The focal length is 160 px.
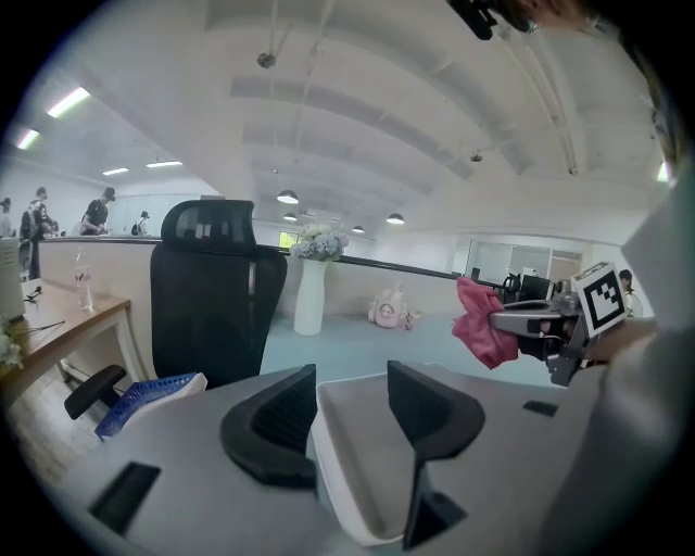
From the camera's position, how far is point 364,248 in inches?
230.48

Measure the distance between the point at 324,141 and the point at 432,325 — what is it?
12.956 ft

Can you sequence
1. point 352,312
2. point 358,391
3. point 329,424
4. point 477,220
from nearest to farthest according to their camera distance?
point 329,424 < point 358,391 < point 352,312 < point 477,220

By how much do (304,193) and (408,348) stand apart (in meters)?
5.334

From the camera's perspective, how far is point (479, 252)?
4.088 metres

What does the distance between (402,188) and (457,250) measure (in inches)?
97.06

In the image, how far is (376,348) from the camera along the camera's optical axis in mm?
486

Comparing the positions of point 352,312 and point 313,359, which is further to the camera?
point 352,312

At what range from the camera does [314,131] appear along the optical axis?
261.5 cm

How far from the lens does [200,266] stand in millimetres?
408

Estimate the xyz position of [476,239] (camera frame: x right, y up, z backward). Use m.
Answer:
(3.714, 1.172, -4.019)

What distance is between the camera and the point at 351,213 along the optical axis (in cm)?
561.7

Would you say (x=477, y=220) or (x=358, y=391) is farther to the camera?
(x=477, y=220)

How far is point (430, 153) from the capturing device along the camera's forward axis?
284.9 centimetres

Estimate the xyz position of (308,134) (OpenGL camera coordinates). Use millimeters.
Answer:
(-820, 2992, -2664)

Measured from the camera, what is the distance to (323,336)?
1.659 ft

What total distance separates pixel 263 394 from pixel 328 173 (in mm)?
4790

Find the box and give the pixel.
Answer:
[359,478]
